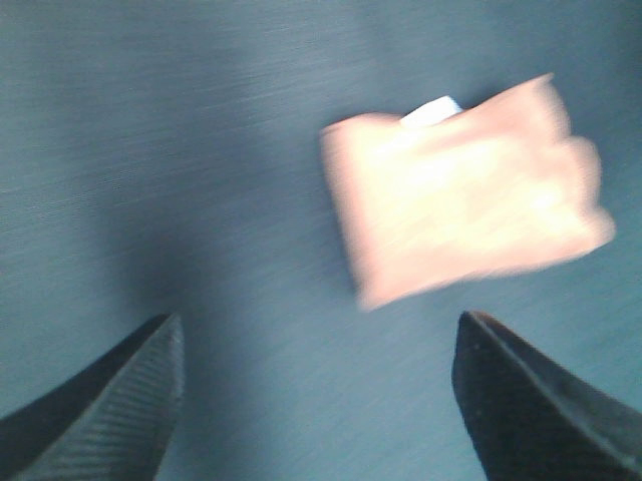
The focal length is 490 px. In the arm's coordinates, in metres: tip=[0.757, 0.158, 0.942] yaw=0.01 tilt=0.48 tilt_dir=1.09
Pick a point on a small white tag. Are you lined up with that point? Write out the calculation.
Small white tag: pixel (433, 112)
Where the gripper would land: (235, 285)
Gap right in the picture ≈ 0.139 m
Gap up in the picture ≈ 0.126 m
Picture right, in the arm's axes = (cos(yaw), sin(yaw)) = (cos(0.01), sin(0.01)) = (1.000, 0.010)
Picture up, in the arm's axes = (-sin(yaw), cos(yaw)) = (-0.010, 1.000)
Move = gap right × picture right + gap up × picture up = 0.139 × (1.000, 0.010) + 0.126 × (-0.010, 1.000) = (0.138, 0.127) m
New position = tip + move = (0.757, 0.158) + (0.138, 0.127) = (0.895, 0.285) m
Distance to move = √(0.138² + 0.127²) = 0.188 m
Lined up (within 0.02 m)? 0.188 ≥ 0.02, so no
